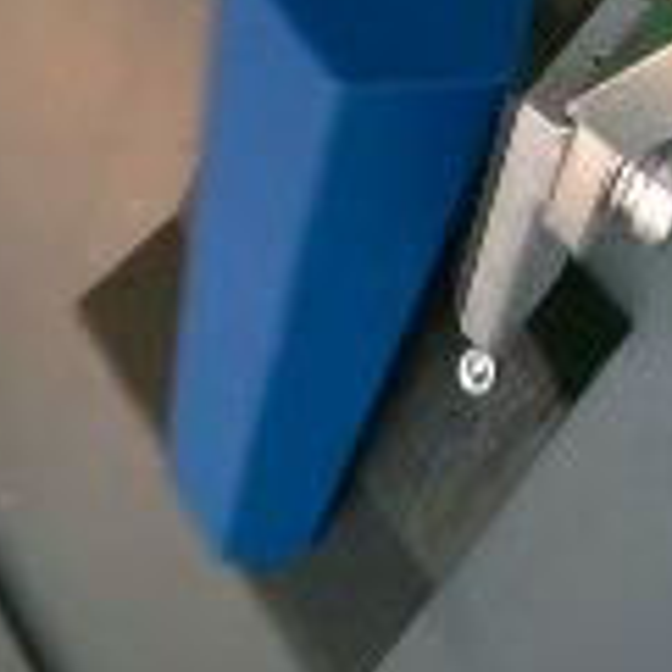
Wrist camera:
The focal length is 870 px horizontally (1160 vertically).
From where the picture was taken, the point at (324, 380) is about 17.7 cm away.
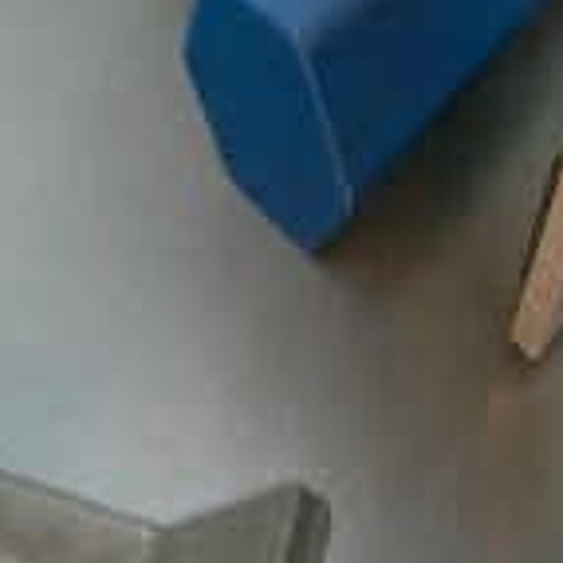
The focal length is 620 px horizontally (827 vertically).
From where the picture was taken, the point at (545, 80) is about 16.8 cm away.
